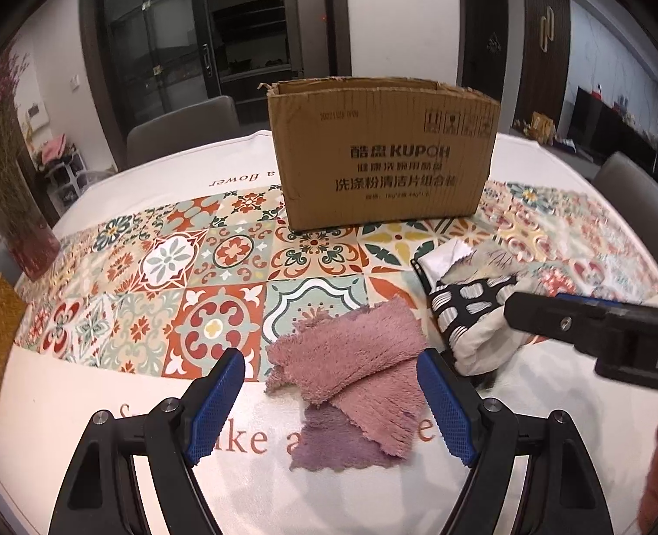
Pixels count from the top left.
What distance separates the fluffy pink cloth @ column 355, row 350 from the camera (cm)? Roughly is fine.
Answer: The fluffy pink cloth @ column 355, row 350 lies at roughly 17 cm from the camera.
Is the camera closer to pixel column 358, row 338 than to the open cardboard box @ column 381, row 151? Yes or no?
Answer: yes
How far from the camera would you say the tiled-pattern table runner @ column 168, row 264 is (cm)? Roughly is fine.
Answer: Looking through the camera, the tiled-pattern table runner @ column 168, row 264 is about 28 cm away.
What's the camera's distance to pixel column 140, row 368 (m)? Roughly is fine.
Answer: From the viewpoint of this photo, pixel column 140, row 368 is 0.19 m away.
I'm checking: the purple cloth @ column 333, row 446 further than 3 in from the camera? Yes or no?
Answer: yes
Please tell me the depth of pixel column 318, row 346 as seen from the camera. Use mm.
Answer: Along the camera's viewing axis, pixel column 318, row 346 is 167 mm out.
